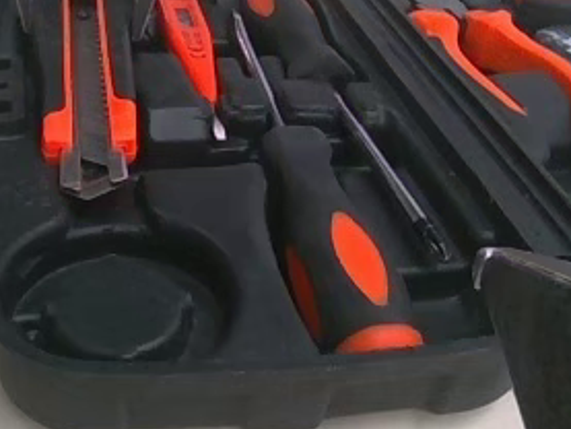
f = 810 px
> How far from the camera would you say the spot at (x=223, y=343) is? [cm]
About 18 cm.
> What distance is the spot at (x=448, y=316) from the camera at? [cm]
About 22 cm.
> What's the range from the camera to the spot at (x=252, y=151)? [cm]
About 27 cm.
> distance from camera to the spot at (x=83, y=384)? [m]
About 0.16 m.
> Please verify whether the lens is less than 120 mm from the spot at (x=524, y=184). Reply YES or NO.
NO.
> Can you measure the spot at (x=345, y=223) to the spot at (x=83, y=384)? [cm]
About 8 cm.
